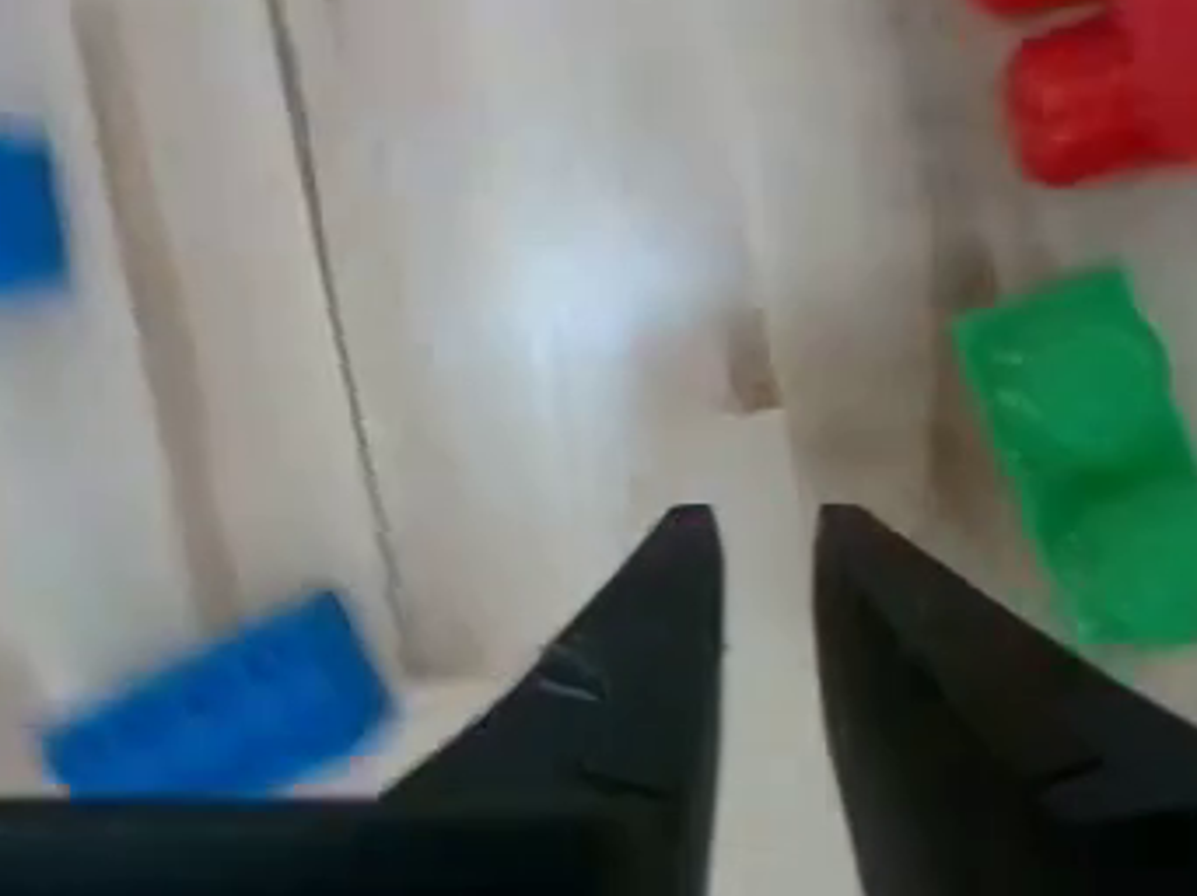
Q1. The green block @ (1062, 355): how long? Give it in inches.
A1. about 2.3 inches

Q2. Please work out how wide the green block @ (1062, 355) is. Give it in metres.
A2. about 0.027 metres

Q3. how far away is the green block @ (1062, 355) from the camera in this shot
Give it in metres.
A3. about 0.180 metres

